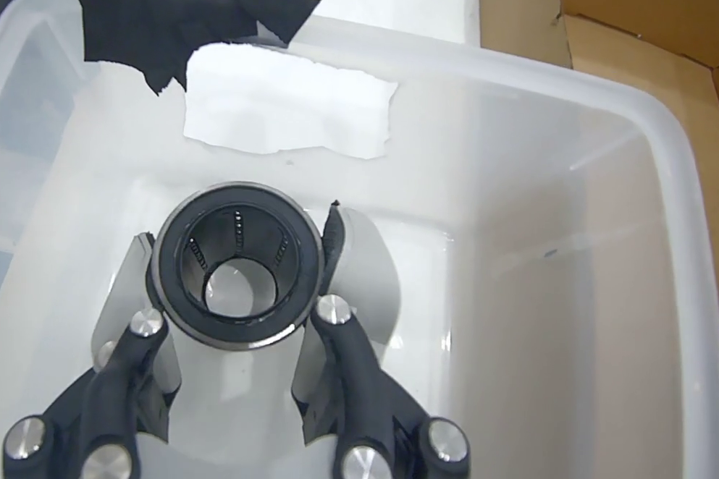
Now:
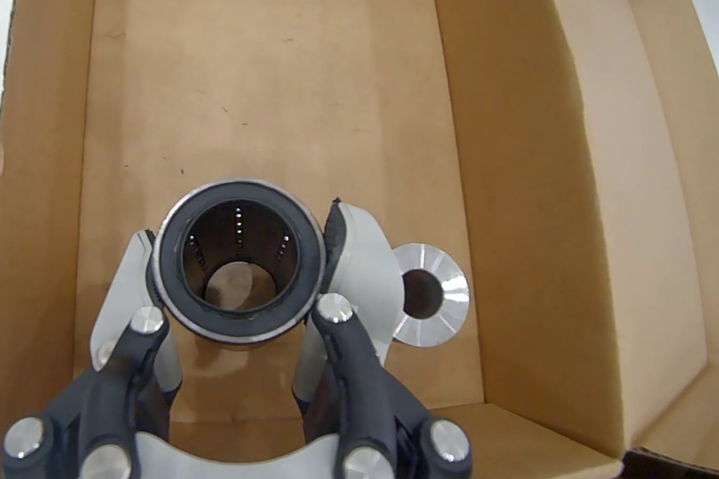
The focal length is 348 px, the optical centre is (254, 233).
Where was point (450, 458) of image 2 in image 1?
on the gripper
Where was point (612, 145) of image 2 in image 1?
out of view
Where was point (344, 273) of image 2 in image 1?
moved
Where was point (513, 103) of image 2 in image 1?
out of view
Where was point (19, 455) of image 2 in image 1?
on the gripper
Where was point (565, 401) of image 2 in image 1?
out of view
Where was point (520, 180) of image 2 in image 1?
out of view
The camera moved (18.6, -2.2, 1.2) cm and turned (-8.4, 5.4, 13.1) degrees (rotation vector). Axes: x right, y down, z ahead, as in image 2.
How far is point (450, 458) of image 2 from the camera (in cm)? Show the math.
Same point in image 1: it moves with the camera, so can't triangulate
Depth ≈ 6.4 cm
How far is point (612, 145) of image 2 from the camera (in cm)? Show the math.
Same point in image 1: out of view, so can't triangulate
Depth ≈ 13.3 cm
